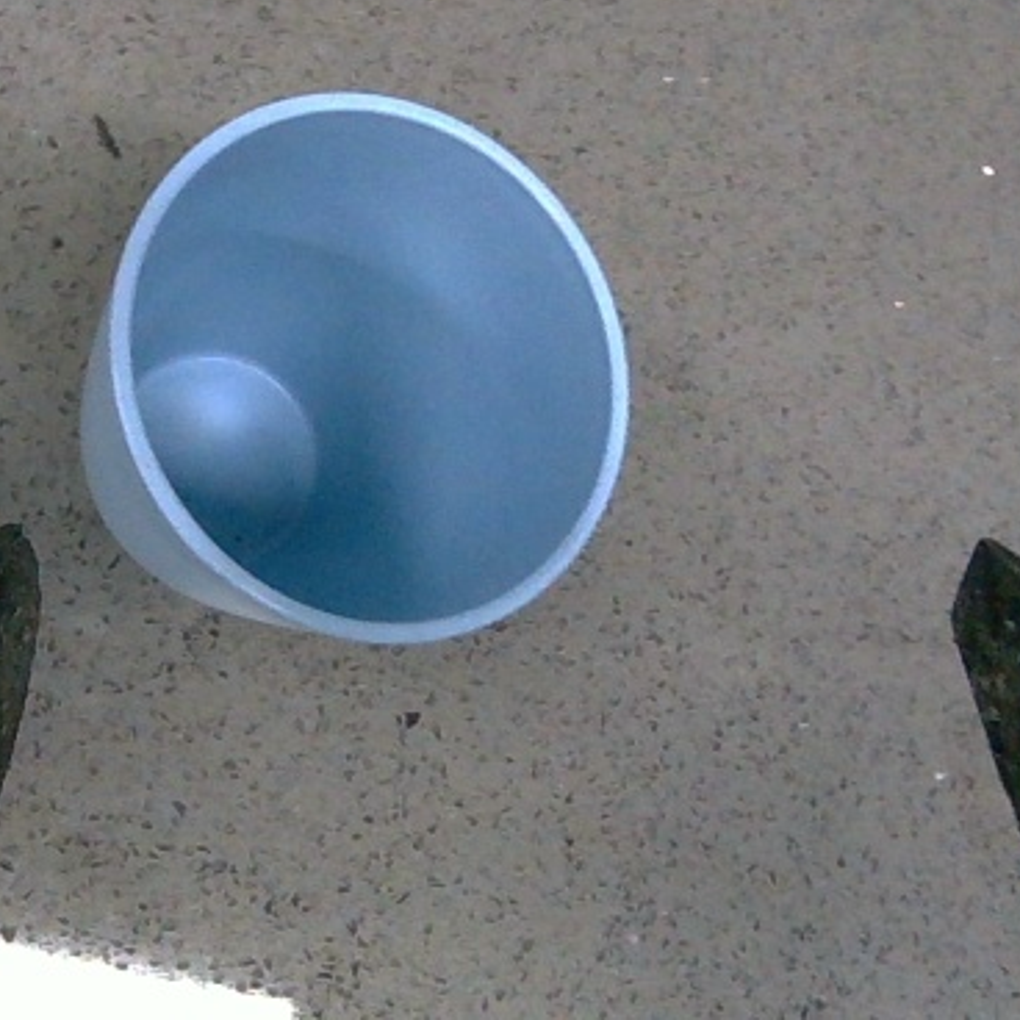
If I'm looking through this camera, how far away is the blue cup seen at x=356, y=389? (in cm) 23.9 centimetres
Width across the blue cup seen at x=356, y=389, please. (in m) 0.077 metres
